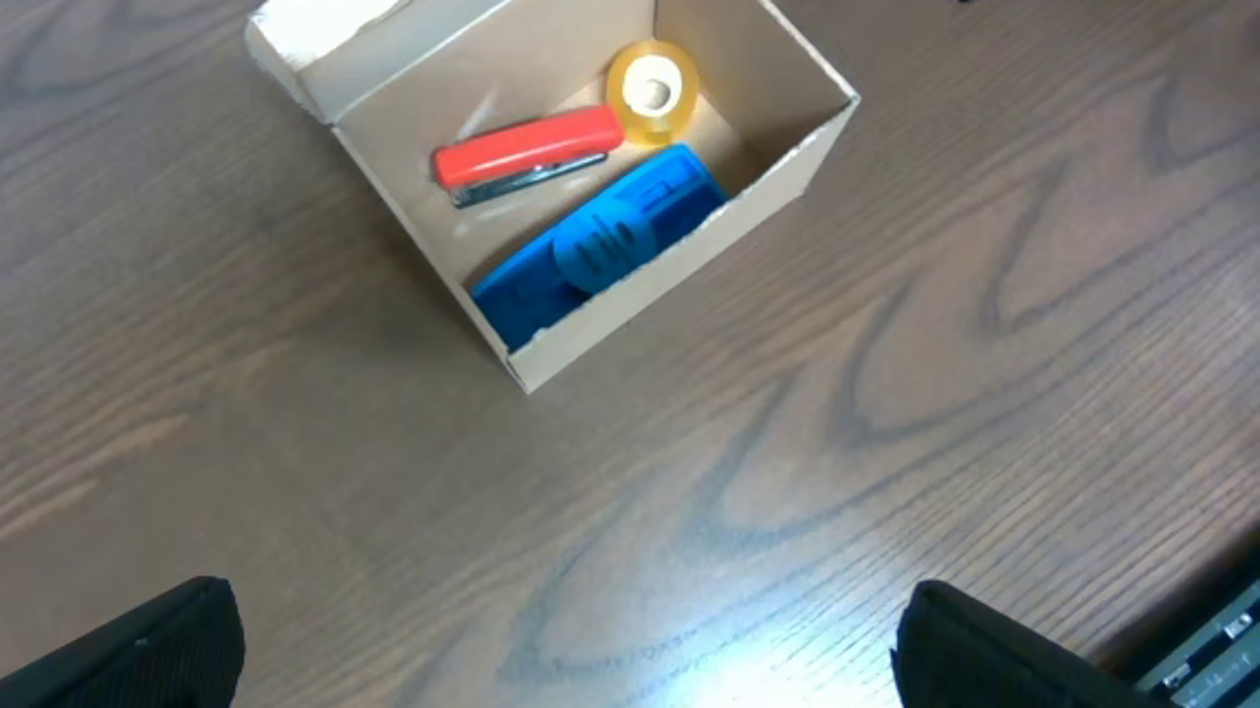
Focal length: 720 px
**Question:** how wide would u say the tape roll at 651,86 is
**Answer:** 5.0 centimetres.

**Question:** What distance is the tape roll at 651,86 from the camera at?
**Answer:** 40.1 centimetres.

